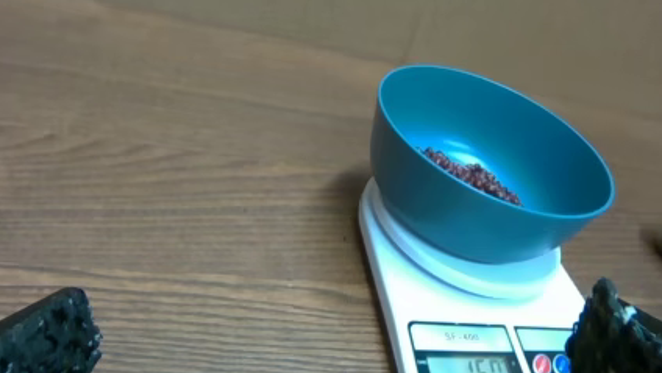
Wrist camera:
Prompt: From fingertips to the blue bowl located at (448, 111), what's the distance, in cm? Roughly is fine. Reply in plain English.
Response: The blue bowl located at (448, 111) is located 34 cm from the end effector's fingertips.

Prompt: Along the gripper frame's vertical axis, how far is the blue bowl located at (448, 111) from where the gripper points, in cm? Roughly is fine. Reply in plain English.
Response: The TCP, moving up or down in the gripper's own frame to center on the blue bowl located at (448, 111), needs to go 9 cm down.

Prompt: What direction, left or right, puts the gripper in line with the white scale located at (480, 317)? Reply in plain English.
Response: Relative to the gripper, the white scale located at (480, 317) is on the right.

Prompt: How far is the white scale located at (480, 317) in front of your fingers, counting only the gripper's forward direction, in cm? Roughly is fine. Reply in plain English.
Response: The approach-axis offset between the TCP and the white scale located at (480, 317) is 16 cm.

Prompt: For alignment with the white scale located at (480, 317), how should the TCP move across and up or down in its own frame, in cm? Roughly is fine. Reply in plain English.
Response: In the gripper's own frame, pointing the fingers straight at the white scale located at (480, 317) calls for a shift of 8 cm right and 16 cm down.

